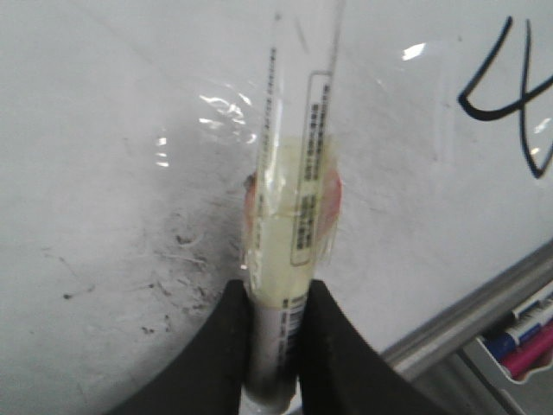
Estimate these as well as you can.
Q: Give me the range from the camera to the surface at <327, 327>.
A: Around 8.8cm.
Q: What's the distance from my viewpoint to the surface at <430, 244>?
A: The surface at <430, 244> sits about 20.0cm away.
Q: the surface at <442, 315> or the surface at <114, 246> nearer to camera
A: The surface at <114, 246> is in front.
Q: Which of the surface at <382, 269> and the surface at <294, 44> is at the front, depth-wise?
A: The closer one is the surface at <294, 44>.
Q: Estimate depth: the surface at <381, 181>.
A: Around 18.4cm.
